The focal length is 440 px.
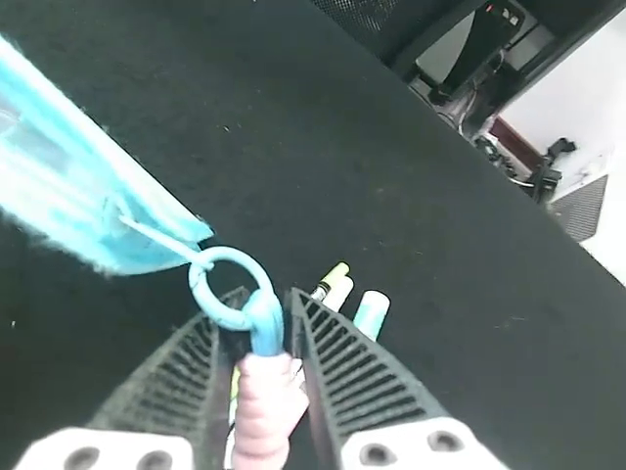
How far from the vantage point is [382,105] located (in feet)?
1.41

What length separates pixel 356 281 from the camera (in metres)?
0.34

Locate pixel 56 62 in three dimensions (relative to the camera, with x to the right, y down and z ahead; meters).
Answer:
(-0.184, -0.122, 0.327)

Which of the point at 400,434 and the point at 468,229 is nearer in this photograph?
the point at 400,434

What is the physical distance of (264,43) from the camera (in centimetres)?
40.4

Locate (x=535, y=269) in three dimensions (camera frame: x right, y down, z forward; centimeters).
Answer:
(21.2, 3.8, 41.5)

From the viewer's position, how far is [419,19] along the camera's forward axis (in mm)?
533

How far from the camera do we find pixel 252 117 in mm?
367

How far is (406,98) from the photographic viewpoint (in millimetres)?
445

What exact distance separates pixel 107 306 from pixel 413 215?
25.1 centimetres

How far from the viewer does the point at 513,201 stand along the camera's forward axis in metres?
0.44

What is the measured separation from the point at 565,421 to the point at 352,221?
236 mm

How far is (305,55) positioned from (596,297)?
36.2 cm

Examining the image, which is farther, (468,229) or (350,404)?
(468,229)

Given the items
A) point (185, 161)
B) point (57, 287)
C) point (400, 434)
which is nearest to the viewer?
point (400, 434)

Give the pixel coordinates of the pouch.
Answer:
[69,195]

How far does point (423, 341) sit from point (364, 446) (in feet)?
0.91

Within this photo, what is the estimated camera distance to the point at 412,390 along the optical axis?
9.2cm

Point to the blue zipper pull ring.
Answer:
[230,290]
